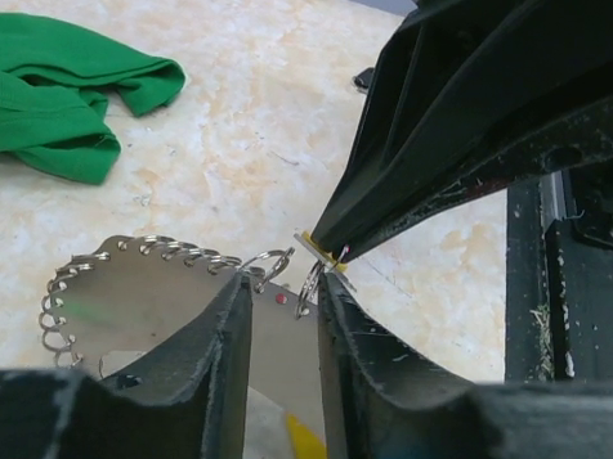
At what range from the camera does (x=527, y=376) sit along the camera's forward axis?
34.3 cm

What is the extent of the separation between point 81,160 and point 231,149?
0.12 meters

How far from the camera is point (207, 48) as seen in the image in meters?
0.51

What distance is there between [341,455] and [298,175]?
32.8cm

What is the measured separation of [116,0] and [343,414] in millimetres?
582

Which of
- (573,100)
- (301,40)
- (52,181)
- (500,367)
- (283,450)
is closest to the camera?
(573,100)

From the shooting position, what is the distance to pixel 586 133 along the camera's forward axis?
0.405 ft

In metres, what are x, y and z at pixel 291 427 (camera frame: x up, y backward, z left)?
(-0.105, -0.267, 0.008)

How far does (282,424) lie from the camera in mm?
269

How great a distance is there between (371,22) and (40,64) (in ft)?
1.33

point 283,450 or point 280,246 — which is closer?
point 283,450

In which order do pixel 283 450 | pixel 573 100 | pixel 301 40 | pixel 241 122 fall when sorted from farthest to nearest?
pixel 301 40, pixel 241 122, pixel 283 450, pixel 573 100

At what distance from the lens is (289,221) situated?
0.37 metres

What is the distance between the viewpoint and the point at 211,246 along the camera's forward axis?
340 mm

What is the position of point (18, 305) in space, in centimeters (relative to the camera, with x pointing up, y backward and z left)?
(-4.4, -28.2, 16.6)

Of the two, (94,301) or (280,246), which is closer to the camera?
(94,301)

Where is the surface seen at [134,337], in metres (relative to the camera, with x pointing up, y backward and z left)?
(-0.048, -0.221, 0.077)

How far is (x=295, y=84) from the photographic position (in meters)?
0.50

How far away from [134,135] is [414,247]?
0.779 feet

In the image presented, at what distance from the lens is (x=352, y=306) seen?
116 mm

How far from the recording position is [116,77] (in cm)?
40.5

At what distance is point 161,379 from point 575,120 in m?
0.11

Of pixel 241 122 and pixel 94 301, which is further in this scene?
pixel 241 122
